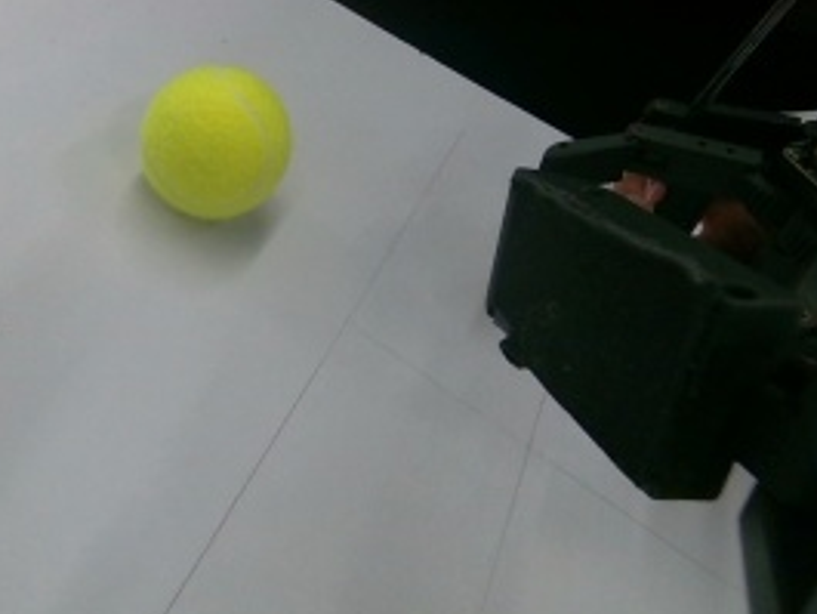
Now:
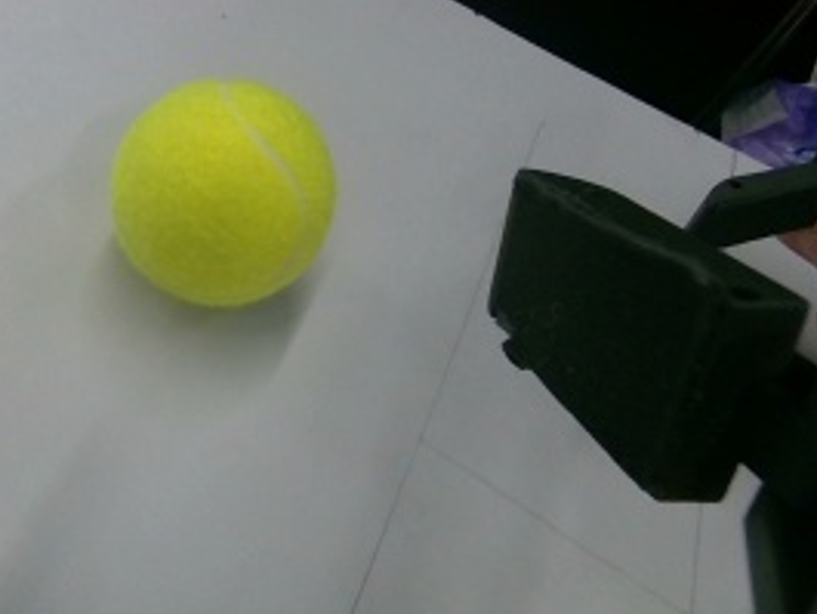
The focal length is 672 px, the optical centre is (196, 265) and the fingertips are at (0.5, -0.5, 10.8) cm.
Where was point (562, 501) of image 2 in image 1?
[451, 368]
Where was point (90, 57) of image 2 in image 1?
[124, 62]
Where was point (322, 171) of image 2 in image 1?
[281, 122]
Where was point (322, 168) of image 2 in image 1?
[282, 122]
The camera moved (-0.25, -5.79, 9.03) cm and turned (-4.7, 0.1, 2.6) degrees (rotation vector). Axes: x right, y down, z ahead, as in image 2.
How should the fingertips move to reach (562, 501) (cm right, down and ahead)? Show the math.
In image 1: (451, 368)
Lens distortion: small
Without the rotation = (451, 368) rotated by (4.7, -0.1, -2.6) degrees = (451, 301)
Parallax in y = 301 − 501 = -200 px
Pixels from centre = 301 − 265 = 36 px
Depth = (focal length × move down − pixels from centre × move ahead) ÷ parallax = (672 × (-5.79) − 36 × 9.03) ÷ (-200) = (-3890.88 − 325.08) ÷ (-200) = -4215.96 ÷ (-200) = 21.1 cm
Right of the camera = (x − centre x) × depth ÷ focal length = (562 − 196) × 21.1 ÷ 672 = 11.5 cm
Down from the camera = (y − centre y) × depth ÷ focal length = (501 − 265) × 21.1 ÷ 672 = 7.4 cm
From the fingertips = (right, down, depth) − fingertips = (11.5, 7.4, 21.1) − (0.5, -0.5, 10.8) = (11.0, 7.9, 10.3) cm
If I closed now, would that point be between the fingertips? no
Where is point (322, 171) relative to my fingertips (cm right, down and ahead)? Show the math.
In image 1: (281, 122)
Lens distortion: small
Without the rotation = (281, 122) rotated by (4.7, -0.1, -2.6) degrees = (274, 59)
Parallax in y = 59 − 171 = -112 px
Pixels from centre = 59 − 265 = -206 px
Depth = (focal length × move down − pixels from centre × move ahead) ÷ parallax = (672 × (-5.79) − (-206) × 9.03) ÷ (-112) = (-3890.88 − (-1860.18)) ÷ (-112) = -2030.7 ÷ (-112) = 18.1 cm
Right of the camera = (x − centre x) × depth ÷ focal length = (322 − 196) × 18.1 ÷ 672 = 3.4 cm
Down from the camera = (y − centre y) × depth ÷ focal length = (171 − 265) × 18.1 ÷ 672 = -2.5 cm
From the fingertips = (right, down, depth) − fingertips = (3.4, -2.5, 18.1) − (0.5, -0.5, 10.8) = (2.9, -2.0, 7.3) cm
If I closed now, would that point be between the fingertips? no
